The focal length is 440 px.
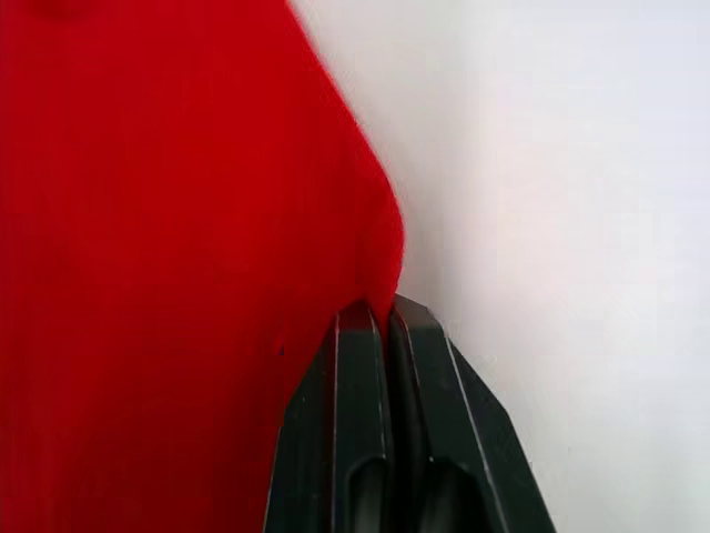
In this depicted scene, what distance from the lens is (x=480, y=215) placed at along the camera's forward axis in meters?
0.105

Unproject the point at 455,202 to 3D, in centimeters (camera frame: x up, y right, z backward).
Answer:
(1.5, 2.4, -10.6)

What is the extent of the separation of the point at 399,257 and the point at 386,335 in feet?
0.062

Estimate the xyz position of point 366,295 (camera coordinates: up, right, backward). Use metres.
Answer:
(-0.006, 0.002, -0.083)

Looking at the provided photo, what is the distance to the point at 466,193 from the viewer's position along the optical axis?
0.106 m

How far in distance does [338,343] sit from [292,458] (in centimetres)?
1.8

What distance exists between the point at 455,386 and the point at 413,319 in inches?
0.56

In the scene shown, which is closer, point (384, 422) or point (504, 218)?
point (384, 422)

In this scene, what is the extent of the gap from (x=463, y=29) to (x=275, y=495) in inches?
4.66

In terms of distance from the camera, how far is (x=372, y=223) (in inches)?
3.78

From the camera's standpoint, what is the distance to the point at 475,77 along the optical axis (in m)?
0.114

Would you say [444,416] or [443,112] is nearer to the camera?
[444,416]

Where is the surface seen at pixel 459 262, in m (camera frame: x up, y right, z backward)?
(0.000, 0.025, -0.103)

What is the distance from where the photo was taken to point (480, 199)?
10.6 centimetres

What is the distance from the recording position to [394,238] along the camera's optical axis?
91mm

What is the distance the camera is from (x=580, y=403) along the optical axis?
0.310ft

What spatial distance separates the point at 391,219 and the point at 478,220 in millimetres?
24

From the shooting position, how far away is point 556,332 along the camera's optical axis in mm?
98

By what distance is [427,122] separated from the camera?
11.2 cm

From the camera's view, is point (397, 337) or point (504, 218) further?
point (504, 218)

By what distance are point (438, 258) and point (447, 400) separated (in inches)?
1.87
